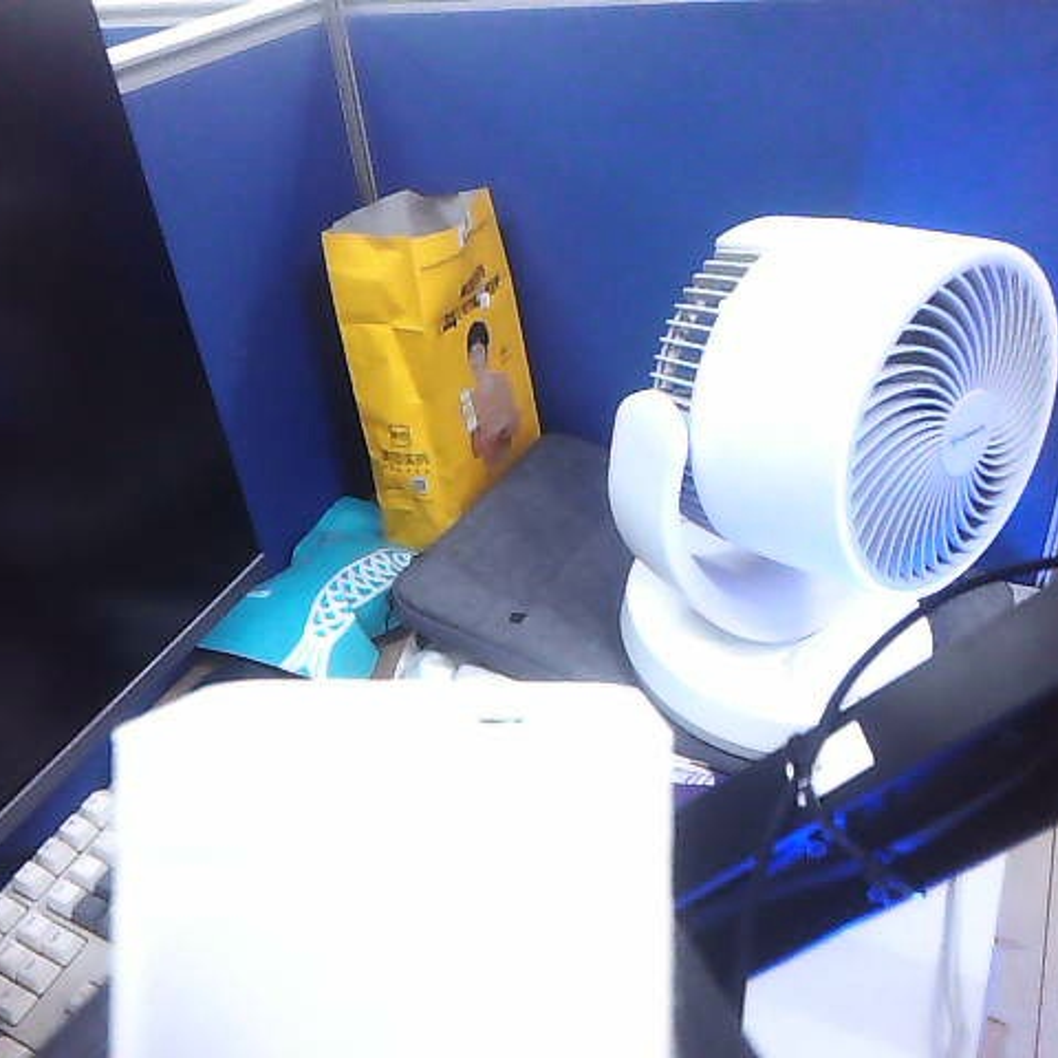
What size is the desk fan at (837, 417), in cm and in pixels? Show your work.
Physical span ≈ 32.6 cm
Endpoints: (675, 717), (939, 231)
Apparent span = √((939 − 675)² + (717 − 231)²) = 553 px
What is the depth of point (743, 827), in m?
0.315
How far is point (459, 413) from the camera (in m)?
0.826
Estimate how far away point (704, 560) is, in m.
0.653
